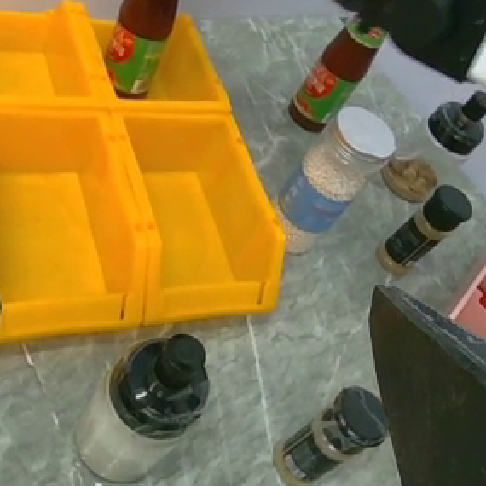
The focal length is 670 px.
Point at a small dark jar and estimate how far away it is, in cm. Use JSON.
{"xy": [333, 435], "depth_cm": 44.5}
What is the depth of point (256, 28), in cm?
85.9
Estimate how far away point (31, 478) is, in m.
0.443
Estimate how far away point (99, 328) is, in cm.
49.4
